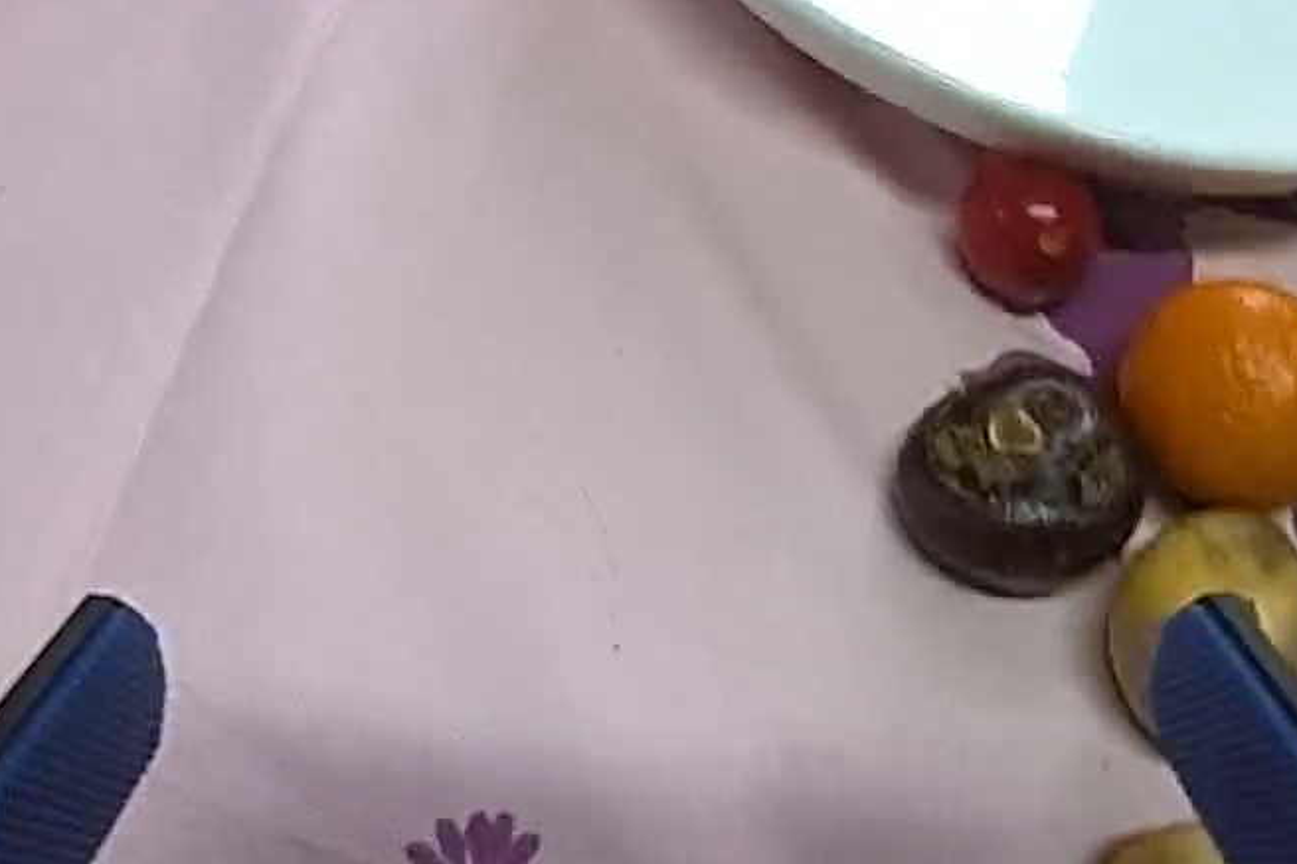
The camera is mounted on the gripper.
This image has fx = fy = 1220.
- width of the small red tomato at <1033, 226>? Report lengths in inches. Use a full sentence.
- Side to side, the width of the small red tomato at <1033, 226> is about 1.1 in.
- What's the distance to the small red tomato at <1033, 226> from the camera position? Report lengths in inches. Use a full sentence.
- The small red tomato at <1033, 226> has a depth from the camera of 9.0 in.
